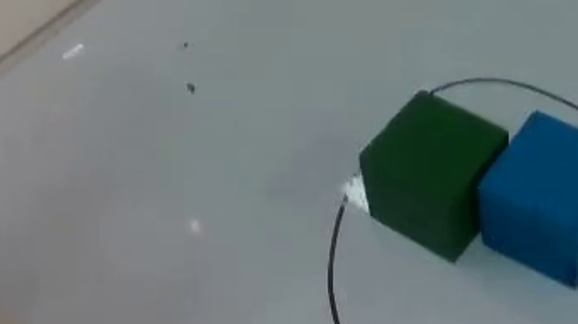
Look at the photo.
Q1. In the picture, is the green cube seen at (425, 164) further left or further right than the blue cube seen at (553, 193)?
A1. left

Q2. Does the green cube seen at (425, 164) measure more than 4 centimeters in width? True or false?
A2. true

